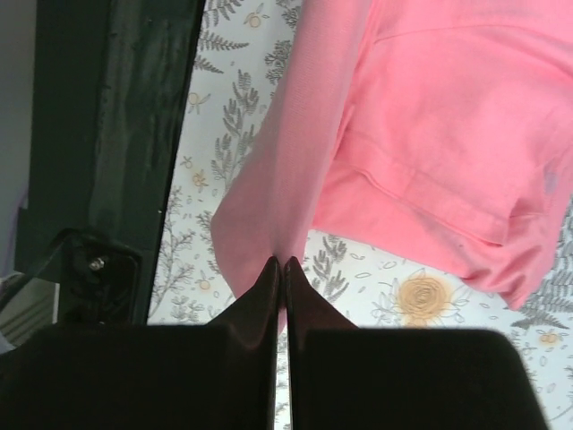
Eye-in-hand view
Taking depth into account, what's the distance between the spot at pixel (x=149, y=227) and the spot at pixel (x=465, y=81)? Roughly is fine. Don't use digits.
eleven inches
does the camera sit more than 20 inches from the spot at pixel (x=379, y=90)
nope
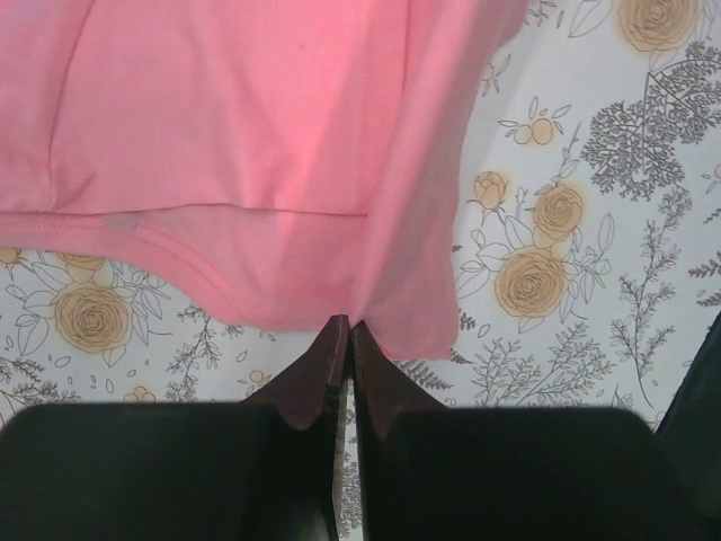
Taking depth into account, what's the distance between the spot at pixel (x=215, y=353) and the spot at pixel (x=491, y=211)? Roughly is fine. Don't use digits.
seven inches
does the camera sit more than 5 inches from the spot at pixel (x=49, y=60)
yep
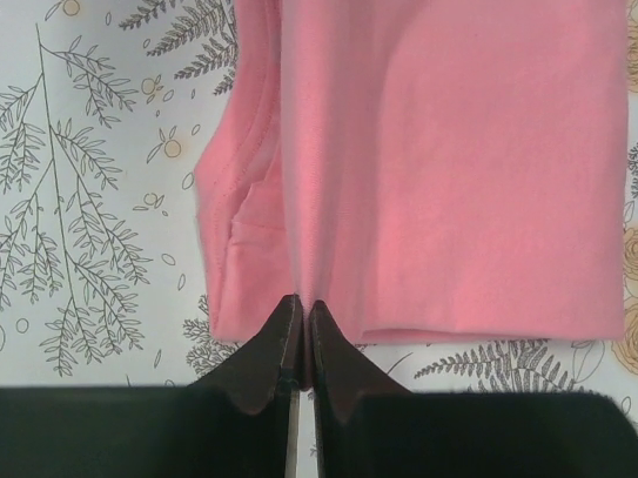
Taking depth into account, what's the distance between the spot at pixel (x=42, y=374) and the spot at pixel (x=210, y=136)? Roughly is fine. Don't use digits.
five inches
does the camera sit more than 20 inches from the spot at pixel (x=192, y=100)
nope
